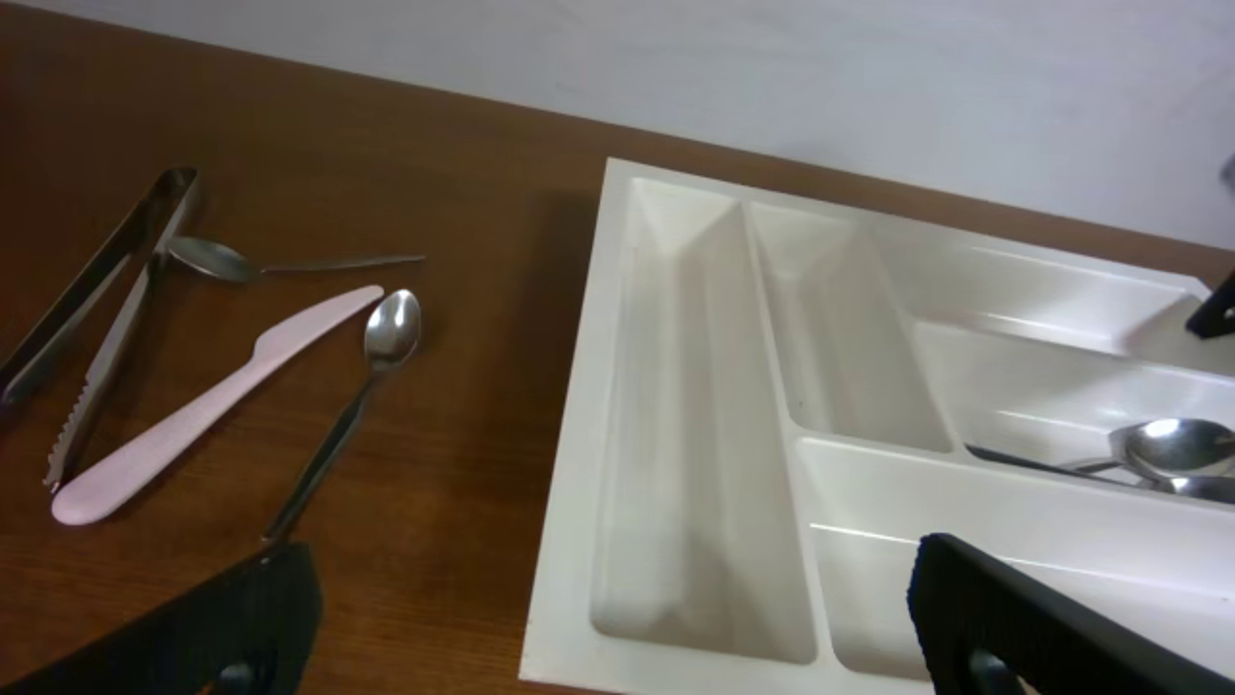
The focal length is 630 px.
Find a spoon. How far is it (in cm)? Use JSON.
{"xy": [392, 331], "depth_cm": 30.7}
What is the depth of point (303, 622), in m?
0.092
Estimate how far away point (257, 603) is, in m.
0.080
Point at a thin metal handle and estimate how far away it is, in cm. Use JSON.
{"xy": [340, 433], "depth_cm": 27.5}
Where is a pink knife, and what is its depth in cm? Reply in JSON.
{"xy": [109, 483], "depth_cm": 23.1}
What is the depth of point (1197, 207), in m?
0.621
